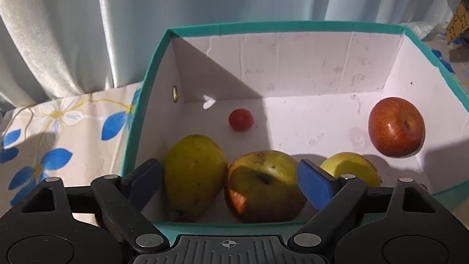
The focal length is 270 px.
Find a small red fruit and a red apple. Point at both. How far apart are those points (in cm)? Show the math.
Small red fruit: pixel (242, 119), depth ≈ 29.4 cm
Red apple: pixel (397, 130), depth ≈ 23.2 cm
Offset across the image ≈ 15.8 cm
Depth offset = 29.4 - 23.2 = 6.2 cm
Straight-line distance = sqrt(offset across the image^2 + depth offset^2) = sqrt(15.8^2 + 6.2^2) = 17.0 cm
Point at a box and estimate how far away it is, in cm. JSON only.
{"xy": [311, 82], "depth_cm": 32.5}
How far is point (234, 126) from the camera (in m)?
0.297
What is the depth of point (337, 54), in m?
0.296
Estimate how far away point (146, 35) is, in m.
0.334
